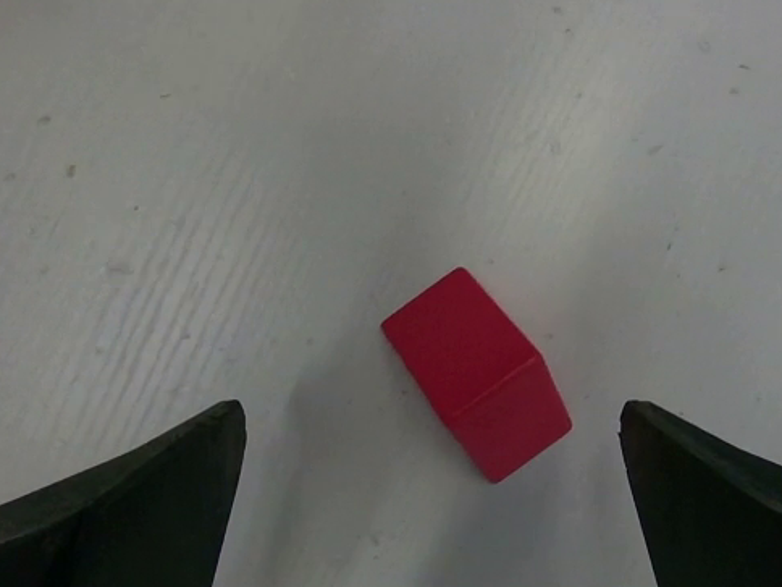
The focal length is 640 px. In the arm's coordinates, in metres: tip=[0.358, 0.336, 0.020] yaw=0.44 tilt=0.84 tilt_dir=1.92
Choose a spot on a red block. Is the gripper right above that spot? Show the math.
Red block: pixel (479, 374)
Where the gripper would land: (434, 393)
Gap right in the picture ≈ 0.011 m
Gap up in the picture ≈ 0.005 m
Picture right, in the arm's axes = (cos(yaw), sin(yaw)) = (cos(0.44), sin(0.44)) = (0.905, 0.426)
Picture up, in the arm's axes = (-sin(yaw), cos(yaw)) = (-0.426, 0.905)
Move = gap right * picture right + gap up * picture up = 0.011 * (0.905, 0.426) + 0.005 * (-0.426, 0.905) = (0.008, 0.009) m
New position = tip + move = (0.358, 0.336) + (0.008, 0.009) = (0.366, 0.345) m
Length of the move = sqrt(0.008^2 + 0.009^2) = 0.012 m
Lined up (within 0.02 m)? 0.012 < 0.02, so yes
